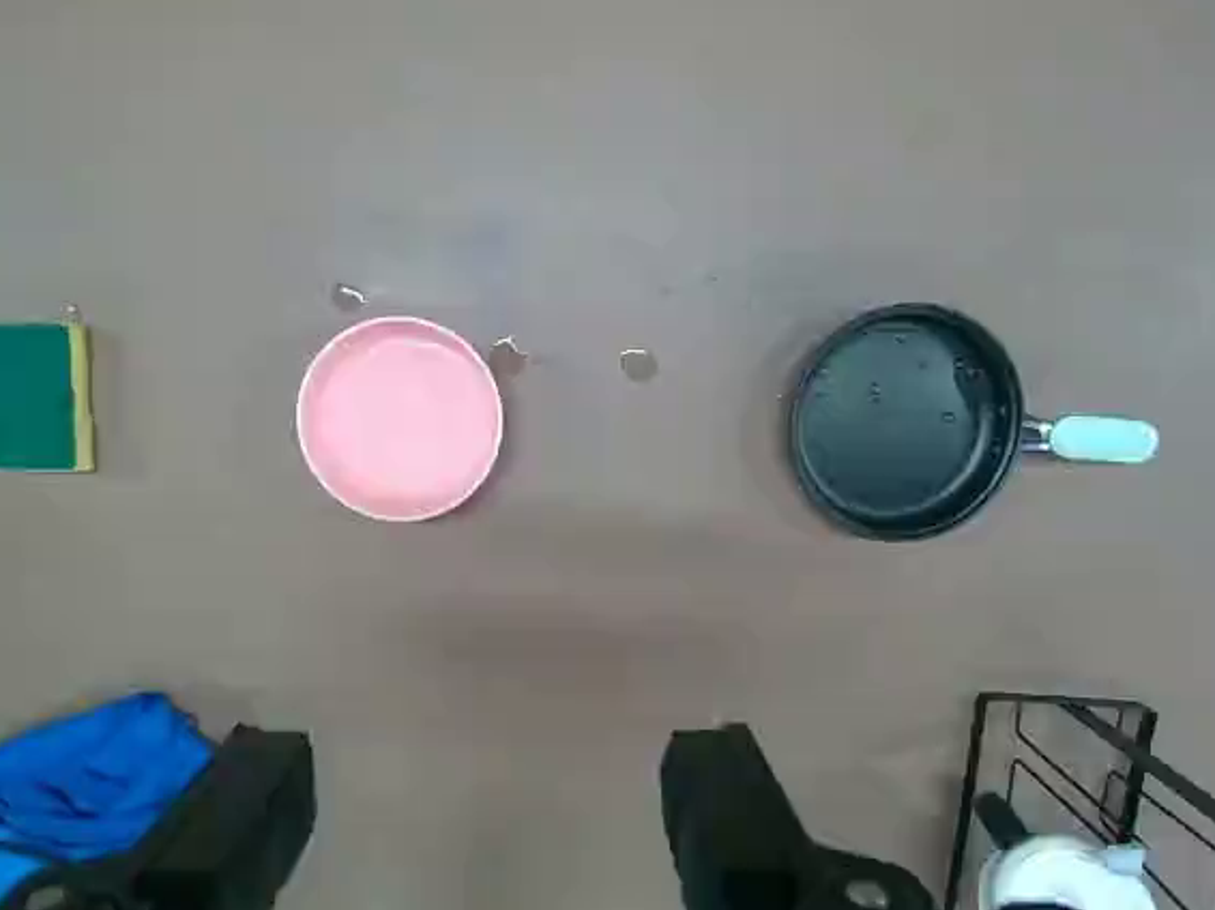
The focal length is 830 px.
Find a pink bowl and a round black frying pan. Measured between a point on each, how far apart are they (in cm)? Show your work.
Pink bowl: pixel (400, 406), depth ≈ 57.4 cm
Round black frying pan: pixel (911, 428), depth ≈ 59.3 cm
Gap in the image plane ≈ 36.2 cm
Depth gap = 59.3 − 57.4 = 1.9 cm
Distance = √(gap in the image plane² + depth gap²) = √(36.2² + 1.9²) = 36.2 cm
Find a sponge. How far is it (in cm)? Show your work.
Position in the image: (28, 363)
Opposite edges: (27, 324), (36, 469)
Size in the image = √((36 − 27)² + (469 − 324)²) = 145 px
True size ≈ 10.1 cm
Distance = focal length × true size ÷ size in the image = 830 × 10.1 ÷ 145 = 57.8 cm
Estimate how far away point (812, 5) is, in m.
0.553
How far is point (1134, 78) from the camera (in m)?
0.560
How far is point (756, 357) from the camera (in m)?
0.590
